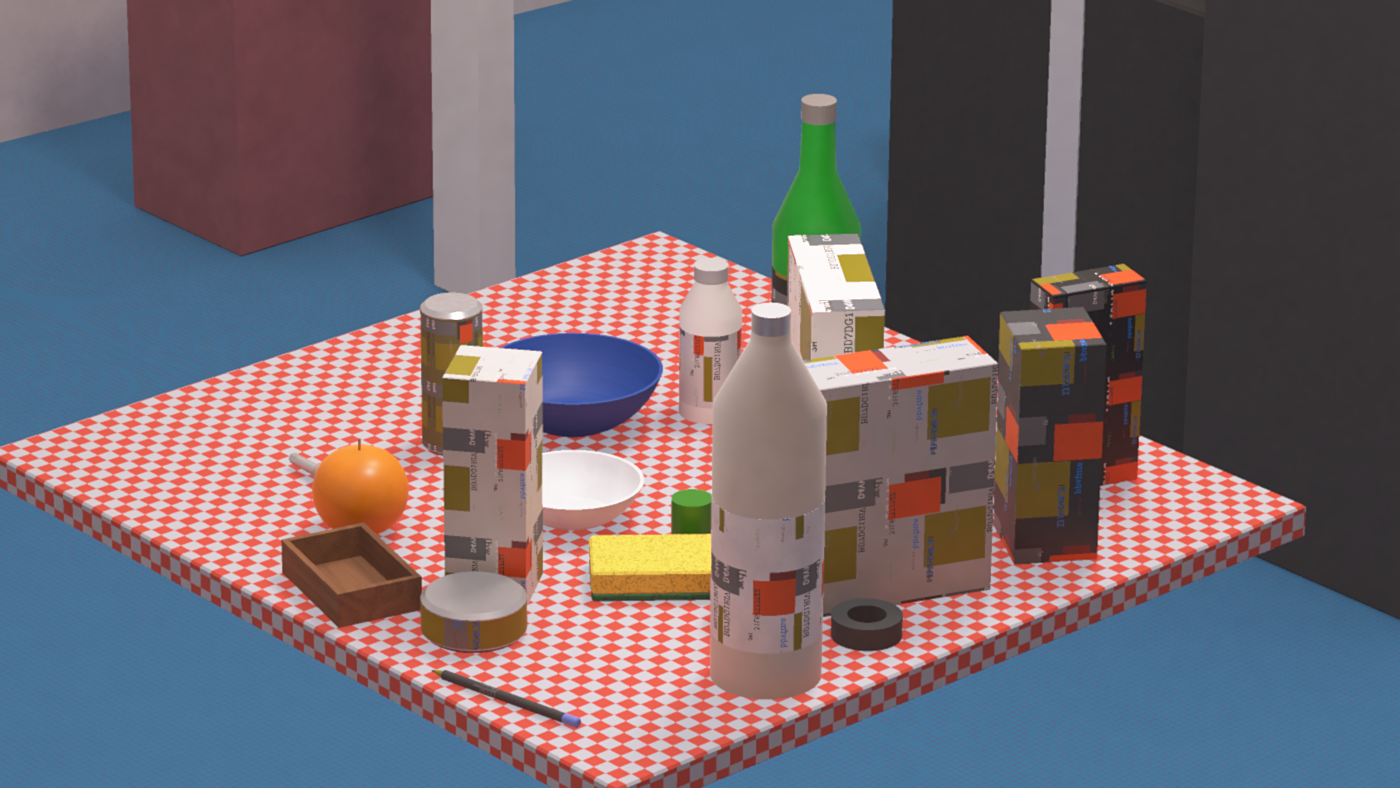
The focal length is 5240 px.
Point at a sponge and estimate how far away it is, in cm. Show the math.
Location: (650, 567)
Opposite edges: (589, 567), (710, 567)
Size in the image = 710 - 589 = 121 px
Real size ≈ 9.8 cm
Distance from the camera = focal length * real size / size in the image = 5240 * 9.8 / 121 = 424.4 cm
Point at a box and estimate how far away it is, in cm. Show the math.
Location: (908, 471)
Opposite edges: (899, 346), (919, 600)
Size in the image = sqrt((919 - 899)^2 + (600 - 346)^2) = 255 px
Real size ≈ 21.1 cm
Distance from the camera = focal length * real size / size in the image = 5240 * 21.1 / 255 = 433.6 cm
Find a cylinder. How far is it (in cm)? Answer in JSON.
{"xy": [691, 512], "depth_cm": 431.2}
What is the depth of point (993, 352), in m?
6.526
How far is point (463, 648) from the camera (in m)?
4.151
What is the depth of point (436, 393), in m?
4.477
